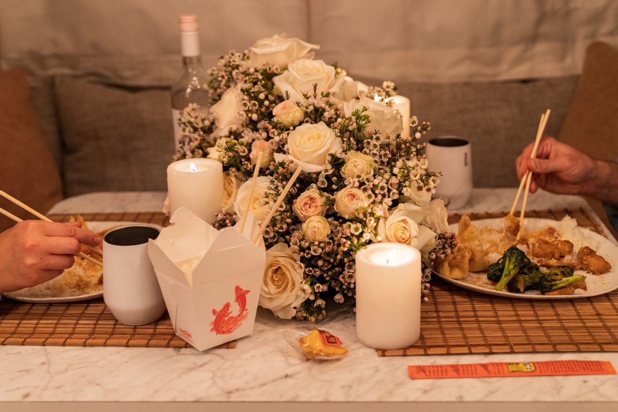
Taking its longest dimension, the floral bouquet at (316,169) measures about 39 cm.
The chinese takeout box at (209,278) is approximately 12 cm in width.
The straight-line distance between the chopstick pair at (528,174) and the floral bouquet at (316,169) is 37 cm.
